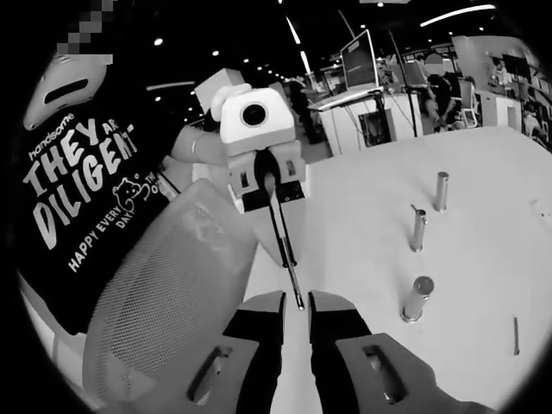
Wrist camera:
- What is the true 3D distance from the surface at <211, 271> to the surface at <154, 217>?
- approximately 137 millimetres
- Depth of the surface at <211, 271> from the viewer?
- approximately 285 millimetres
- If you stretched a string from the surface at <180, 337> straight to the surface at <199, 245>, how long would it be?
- approximately 161 millimetres
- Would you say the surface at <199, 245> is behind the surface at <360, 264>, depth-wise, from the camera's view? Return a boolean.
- true
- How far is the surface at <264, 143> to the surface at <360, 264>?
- approximately 193 millimetres
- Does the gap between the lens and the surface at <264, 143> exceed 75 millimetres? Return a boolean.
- true
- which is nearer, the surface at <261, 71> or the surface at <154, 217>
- the surface at <154, 217>
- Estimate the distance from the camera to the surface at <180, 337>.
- approximately 178 millimetres
